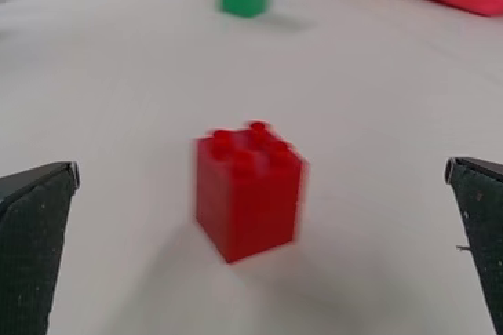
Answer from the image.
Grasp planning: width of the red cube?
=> Probably around 1.6 inches.
